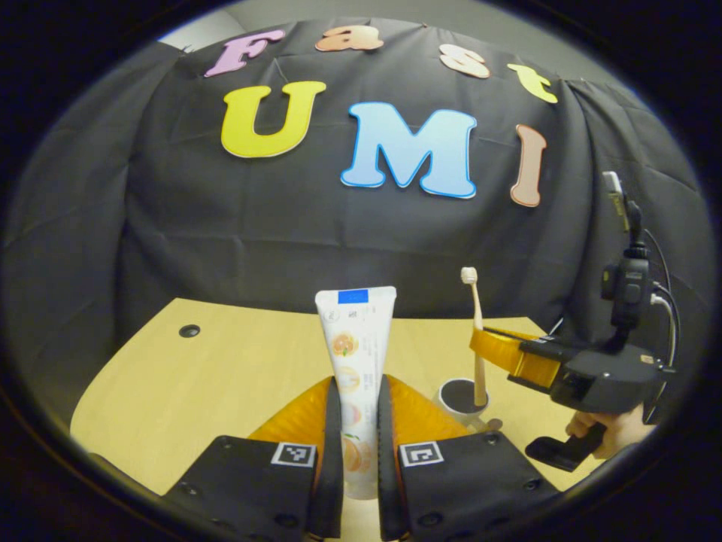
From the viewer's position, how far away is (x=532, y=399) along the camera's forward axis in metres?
0.35

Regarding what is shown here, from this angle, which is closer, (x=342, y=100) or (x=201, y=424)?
(x=201, y=424)

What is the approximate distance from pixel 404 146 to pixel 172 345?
0.89m

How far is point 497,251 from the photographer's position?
2.531ft

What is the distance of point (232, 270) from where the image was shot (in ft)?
2.45

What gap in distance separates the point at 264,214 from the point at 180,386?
0.59 m

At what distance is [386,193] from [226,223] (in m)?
0.53

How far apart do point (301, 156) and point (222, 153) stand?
27.8 centimetres

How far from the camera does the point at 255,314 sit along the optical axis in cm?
63.8

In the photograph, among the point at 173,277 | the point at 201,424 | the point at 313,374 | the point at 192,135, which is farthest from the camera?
the point at 173,277

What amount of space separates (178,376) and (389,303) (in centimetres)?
47.9

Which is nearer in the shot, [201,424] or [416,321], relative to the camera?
[201,424]

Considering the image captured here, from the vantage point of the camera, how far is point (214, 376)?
36.7 cm

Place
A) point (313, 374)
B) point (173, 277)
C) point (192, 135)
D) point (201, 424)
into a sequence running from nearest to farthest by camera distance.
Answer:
point (201, 424) → point (313, 374) → point (192, 135) → point (173, 277)

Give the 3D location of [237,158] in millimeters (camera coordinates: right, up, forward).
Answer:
(-391, 410, 613)

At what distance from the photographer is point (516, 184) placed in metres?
0.68

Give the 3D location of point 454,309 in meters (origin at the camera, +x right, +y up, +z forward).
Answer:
(0.355, -0.164, 0.851)

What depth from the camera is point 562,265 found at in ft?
2.66

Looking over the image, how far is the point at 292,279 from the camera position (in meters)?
0.77

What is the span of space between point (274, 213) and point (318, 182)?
0.569 feet

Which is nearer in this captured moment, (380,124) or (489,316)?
(380,124)

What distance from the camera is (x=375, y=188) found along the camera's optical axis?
0.68 meters

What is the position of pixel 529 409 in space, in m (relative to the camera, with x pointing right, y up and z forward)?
(0.348, -0.318, 0.321)
